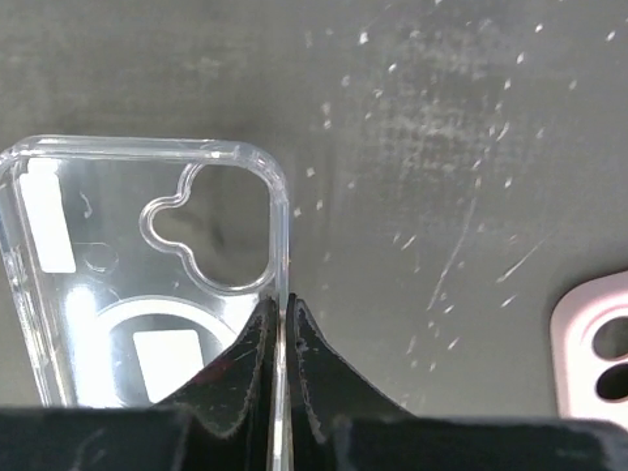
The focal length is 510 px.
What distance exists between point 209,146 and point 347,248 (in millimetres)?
51

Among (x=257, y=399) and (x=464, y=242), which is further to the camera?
(x=464, y=242)

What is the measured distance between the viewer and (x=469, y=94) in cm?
14.1

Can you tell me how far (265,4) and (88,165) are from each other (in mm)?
65

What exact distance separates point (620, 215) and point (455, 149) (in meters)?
0.06

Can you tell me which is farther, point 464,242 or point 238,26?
point 464,242

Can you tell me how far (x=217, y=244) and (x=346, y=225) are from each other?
39mm

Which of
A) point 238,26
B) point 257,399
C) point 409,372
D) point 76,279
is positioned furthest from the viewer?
point 409,372

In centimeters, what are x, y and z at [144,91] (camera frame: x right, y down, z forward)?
(-4.6, -3.9, 13.7)

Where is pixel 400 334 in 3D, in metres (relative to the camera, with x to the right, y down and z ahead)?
(0.028, 0.033, 0.169)

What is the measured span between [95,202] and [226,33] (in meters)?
0.06

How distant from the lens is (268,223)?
15.1 cm

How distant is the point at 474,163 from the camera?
14.9 cm

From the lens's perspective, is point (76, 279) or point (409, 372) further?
point (409, 372)

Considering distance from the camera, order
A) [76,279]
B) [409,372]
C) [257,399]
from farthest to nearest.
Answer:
[409,372], [76,279], [257,399]

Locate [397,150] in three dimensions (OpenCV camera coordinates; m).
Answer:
(0.024, -0.024, 0.146)

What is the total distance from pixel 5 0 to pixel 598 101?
0.16 metres

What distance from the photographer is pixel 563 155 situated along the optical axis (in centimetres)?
14.9

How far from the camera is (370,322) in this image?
167 mm

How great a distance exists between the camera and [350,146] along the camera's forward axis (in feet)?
0.48

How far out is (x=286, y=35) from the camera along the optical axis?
133 mm

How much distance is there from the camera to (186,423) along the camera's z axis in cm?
3.3

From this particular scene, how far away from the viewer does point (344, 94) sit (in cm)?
14.0
